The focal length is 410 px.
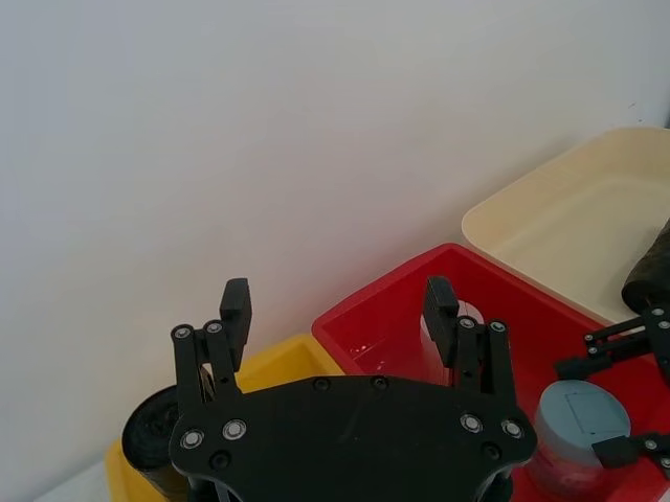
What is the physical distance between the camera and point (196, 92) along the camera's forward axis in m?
0.297

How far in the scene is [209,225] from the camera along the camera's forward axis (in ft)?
1.122

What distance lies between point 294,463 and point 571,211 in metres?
0.563

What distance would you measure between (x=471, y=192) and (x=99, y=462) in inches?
19.11

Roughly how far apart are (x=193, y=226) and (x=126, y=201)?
0.054 meters

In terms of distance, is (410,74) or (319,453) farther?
(410,74)

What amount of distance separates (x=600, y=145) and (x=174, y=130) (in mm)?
535

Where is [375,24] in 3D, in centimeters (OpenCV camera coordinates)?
(3.3, -18.6, 34.7)

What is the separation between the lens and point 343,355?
33.4 centimetres

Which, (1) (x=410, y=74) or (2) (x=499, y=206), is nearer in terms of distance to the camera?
(1) (x=410, y=74)

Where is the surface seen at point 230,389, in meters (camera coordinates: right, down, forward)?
(-0.033, 0.045, 0.128)

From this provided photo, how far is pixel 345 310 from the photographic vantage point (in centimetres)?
37.7

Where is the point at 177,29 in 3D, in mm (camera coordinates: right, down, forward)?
(-107, -145, 275)

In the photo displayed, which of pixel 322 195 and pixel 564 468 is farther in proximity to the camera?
pixel 322 195

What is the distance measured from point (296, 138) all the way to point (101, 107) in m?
0.148

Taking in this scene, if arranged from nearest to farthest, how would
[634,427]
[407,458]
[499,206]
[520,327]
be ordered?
[407,458] < [634,427] < [520,327] < [499,206]

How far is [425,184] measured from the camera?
0.465 meters

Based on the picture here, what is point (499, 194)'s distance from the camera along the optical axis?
47.2 cm

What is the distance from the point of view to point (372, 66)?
1.194 ft

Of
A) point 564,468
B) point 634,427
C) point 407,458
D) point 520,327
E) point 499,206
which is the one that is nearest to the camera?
point 407,458

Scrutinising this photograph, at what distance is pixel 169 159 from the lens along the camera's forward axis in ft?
1.000

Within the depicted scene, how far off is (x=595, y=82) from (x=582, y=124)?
0.188 feet

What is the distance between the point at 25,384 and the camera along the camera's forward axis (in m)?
0.304
